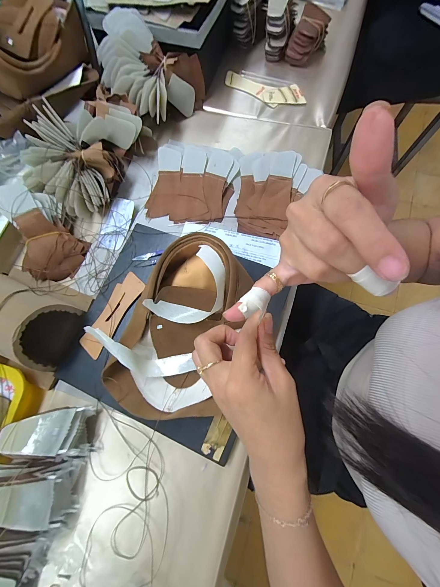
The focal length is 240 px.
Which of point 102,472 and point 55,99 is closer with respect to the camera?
point 102,472

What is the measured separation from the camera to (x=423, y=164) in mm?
1266

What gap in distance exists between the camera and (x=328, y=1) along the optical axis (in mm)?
584

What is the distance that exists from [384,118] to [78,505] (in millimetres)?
561

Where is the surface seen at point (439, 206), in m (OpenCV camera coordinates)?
(1.086, -0.432, 1.188)

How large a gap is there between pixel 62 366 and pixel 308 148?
61.2cm

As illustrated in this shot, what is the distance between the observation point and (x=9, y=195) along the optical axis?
40.0 centimetres

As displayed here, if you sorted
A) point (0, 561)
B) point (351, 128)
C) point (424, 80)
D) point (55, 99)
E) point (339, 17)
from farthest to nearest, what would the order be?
point (351, 128), point (424, 80), point (339, 17), point (55, 99), point (0, 561)

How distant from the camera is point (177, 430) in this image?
36.4 cm

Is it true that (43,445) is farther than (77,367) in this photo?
No

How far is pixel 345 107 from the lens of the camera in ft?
2.65

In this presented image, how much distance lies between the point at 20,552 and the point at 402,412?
0.48 metres

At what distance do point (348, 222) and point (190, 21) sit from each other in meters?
0.58

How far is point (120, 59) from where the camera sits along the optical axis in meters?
0.43

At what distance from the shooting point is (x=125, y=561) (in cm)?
34.3

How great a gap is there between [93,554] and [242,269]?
46.1cm

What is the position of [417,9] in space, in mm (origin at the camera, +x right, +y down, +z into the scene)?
(523, -754, 637)

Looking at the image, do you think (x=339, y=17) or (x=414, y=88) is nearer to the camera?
(x=339, y=17)

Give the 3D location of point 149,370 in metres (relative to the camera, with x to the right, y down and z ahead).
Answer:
(-0.105, 0.115, 0.361)

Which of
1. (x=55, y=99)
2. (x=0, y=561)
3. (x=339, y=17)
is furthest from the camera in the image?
(x=339, y=17)

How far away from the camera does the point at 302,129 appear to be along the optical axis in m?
0.50

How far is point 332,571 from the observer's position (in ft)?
0.70

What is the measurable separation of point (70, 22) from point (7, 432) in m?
0.70
